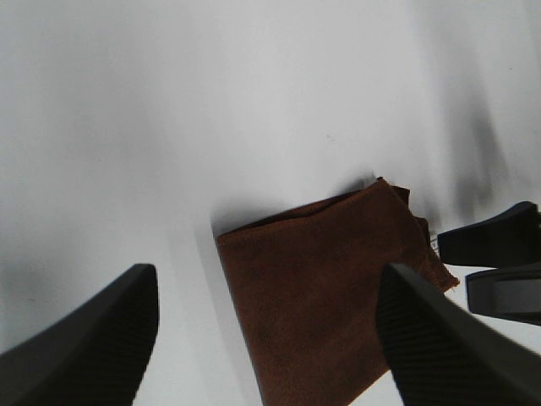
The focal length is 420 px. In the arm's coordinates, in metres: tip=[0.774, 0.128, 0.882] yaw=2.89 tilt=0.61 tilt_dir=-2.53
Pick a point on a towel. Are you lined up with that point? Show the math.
Towel: pixel (330, 296)
Where the gripper would land if lowered straight down: (159, 253)
Offset right in the image ≈ 0.122 m
Offset up in the image ≈ -0.033 m
Image right, in the arm's axes = (cos(yaw), sin(yaw)) = (cos(2.89), sin(2.89)) = (-0.969, 0.249)
Image up, in the arm's axes = (-sin(yaw), cos(yaw)) = (-0.249, -0.969)
Move = offset right * image right + offset up * image up = 0.122 * (-0.969, 0.249) + (-0.033) * (-0.249, -0.969) = (-0.110, 0.062) m
Goal = tip + move = (0.774, 0.128) + (-0.110, 0.062) = (0.664, 0.190) m
Distance to move = sqrt((-0.110)^2 + 0.062^2) = 0.126 m
Lined up (within 0.02 m)? 0.126 >= 0.02, so no
